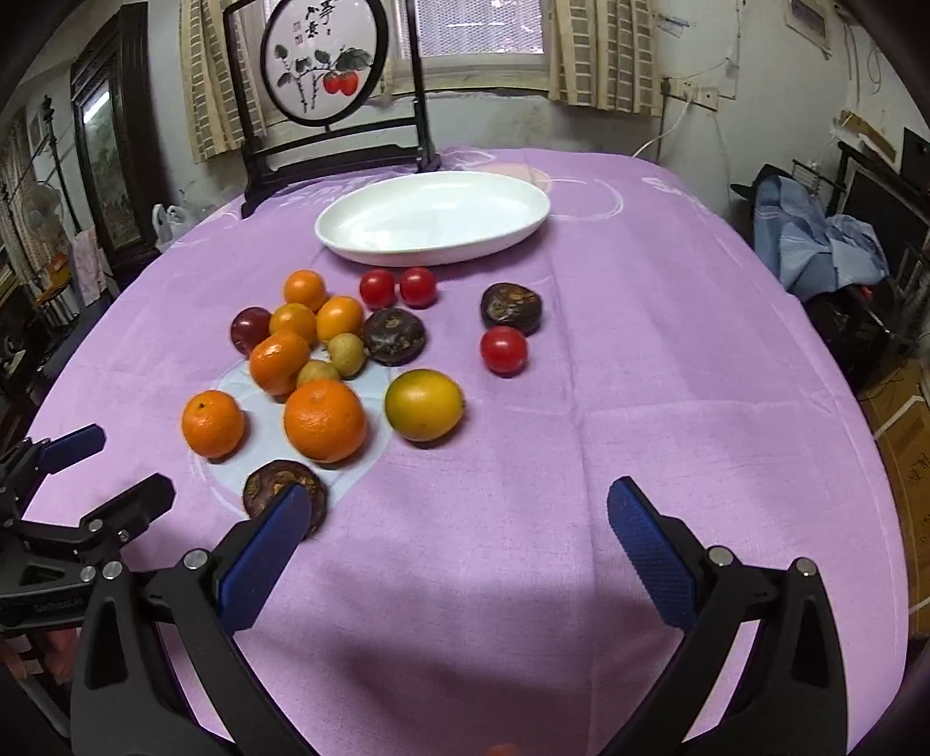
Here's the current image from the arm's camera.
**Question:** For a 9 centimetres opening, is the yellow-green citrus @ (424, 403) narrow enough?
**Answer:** Yep

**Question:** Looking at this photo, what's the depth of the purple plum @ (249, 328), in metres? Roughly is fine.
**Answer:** It's about 0.23 metres away.

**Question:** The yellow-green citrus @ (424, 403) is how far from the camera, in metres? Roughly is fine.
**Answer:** The depth is 0.17 metres.

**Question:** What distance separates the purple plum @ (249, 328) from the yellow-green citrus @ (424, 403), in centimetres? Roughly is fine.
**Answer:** Looks like 16 centimetres.

